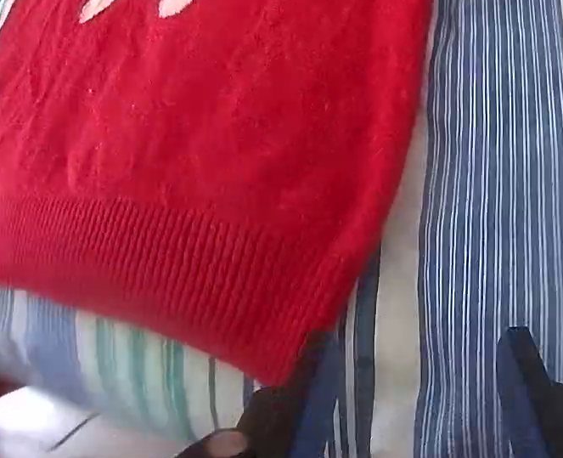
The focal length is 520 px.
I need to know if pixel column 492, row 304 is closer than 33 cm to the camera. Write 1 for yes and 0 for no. 1
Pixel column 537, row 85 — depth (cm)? Its depth is about 15.3 cm.
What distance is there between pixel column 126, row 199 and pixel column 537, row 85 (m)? I get 0.166 m.
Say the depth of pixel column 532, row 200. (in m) Looks like 0.145 m.
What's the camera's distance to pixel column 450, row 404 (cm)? About 14.1 cm from the camera.
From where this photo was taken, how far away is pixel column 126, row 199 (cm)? 21.6 cm from the camera.
